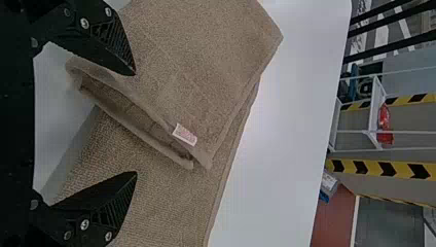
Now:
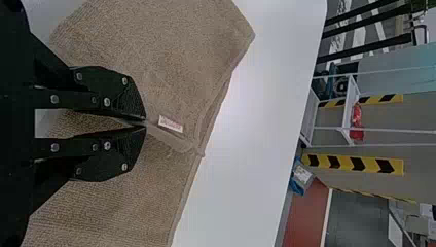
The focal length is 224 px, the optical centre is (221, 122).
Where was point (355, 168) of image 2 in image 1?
[384, 173]
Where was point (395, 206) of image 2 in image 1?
[431, 214]
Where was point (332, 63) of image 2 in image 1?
[354, 64]
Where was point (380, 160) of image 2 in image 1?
[413, 164]
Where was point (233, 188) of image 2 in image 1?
[265, 194]
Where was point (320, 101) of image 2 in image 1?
[342, 104]
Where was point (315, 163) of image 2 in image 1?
[339, 168]
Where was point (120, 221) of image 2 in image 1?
[157, 226]
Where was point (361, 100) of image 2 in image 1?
[388, 101]
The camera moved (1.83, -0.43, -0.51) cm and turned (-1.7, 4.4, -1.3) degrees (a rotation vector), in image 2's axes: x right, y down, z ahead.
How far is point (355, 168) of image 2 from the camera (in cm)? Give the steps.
Match in image 1: (384, 173)
Lens distortion: small
With the camera's turn undone = (384, 173) rotated by (1.7, -4.4, 1.3) degrees = (357, 167)
Disparity in x = 357 − 355 = 2 px, too small to triangulate
Depth by eye ≈ 189.5 cm
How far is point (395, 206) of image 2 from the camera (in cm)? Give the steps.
Match in image 1: (431, 214)
Lens distortion: small
With the camera's turn undone = (431, 214) rotated by (1.7, -4.4, 1.3) degrees = (397, 205)
Disparity in x = 397 − 395 = 2 px, too small to triangulate
Depth by eye ≈ 518.1 cm
